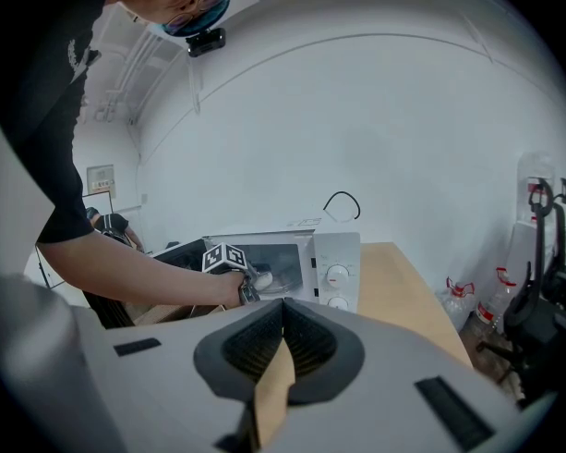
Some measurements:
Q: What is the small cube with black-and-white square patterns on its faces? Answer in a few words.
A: A fiducial marker cube
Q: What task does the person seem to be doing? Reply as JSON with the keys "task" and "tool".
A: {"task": "reaching toward the front of a microwave oven", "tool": "hand-held device with a patterned cube"}
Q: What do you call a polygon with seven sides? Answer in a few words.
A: A heptagon
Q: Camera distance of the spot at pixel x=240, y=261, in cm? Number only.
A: 32.1
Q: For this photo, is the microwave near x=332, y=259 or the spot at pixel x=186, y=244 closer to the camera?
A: microwave near x=332, y=259
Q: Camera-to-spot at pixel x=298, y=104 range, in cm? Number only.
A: 64.8
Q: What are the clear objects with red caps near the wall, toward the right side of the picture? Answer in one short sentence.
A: They are large clear plastic bottles.
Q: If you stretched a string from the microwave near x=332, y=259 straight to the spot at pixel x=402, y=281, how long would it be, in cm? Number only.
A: 35.5
